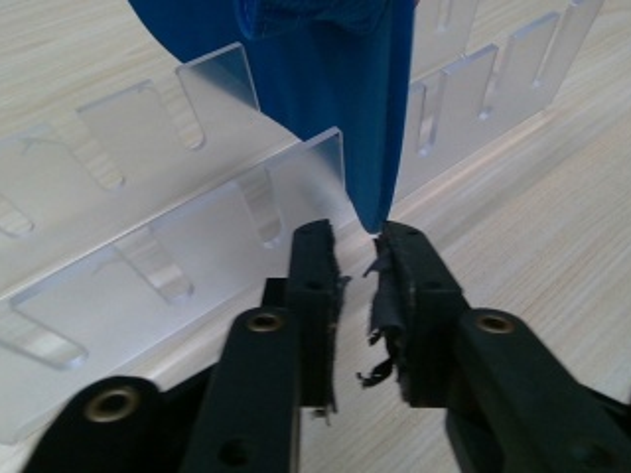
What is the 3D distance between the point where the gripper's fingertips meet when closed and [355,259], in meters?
0.079

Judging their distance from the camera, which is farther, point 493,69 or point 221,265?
point 493,69

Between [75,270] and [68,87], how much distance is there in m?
0.215

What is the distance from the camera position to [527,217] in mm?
201

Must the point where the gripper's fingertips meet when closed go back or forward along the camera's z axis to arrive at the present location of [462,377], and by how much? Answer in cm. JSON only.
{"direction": "back", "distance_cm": 3.9}

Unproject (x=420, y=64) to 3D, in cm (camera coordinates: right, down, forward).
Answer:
(6.3, -10.3, 25.3)

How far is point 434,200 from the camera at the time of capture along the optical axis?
0.209 m

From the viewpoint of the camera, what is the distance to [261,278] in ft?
0.573

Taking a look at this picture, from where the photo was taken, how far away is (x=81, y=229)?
0.598ft

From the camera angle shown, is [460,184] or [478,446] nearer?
[478,446]

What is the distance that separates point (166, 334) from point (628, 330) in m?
0.181

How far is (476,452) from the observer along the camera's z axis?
0.067 metres

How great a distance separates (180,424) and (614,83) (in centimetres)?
30.2

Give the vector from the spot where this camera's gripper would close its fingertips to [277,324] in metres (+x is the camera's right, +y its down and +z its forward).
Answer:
(-0.017, 0.007, -0.041)

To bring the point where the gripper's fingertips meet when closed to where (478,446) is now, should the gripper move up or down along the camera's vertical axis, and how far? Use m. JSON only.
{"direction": "down", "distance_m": 0.026}

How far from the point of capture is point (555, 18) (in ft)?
0.578

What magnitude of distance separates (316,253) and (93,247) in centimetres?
13.9

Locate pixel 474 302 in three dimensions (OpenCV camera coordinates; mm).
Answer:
(66, 28, 178)

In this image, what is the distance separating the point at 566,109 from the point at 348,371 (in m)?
0.198

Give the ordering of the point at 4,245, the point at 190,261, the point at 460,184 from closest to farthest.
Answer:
the point at 190,261 < the point at 4,245 < the point at 460,184

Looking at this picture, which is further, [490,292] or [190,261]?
[490,292]

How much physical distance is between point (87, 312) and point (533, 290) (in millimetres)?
168

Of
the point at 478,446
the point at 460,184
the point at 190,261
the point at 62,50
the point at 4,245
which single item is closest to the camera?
the point at 478,446

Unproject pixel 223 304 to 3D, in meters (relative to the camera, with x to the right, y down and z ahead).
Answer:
(-0.039, 0.029, 0.181)

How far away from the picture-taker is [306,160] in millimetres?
140

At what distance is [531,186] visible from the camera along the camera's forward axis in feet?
0.694

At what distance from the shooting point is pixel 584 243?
192mm
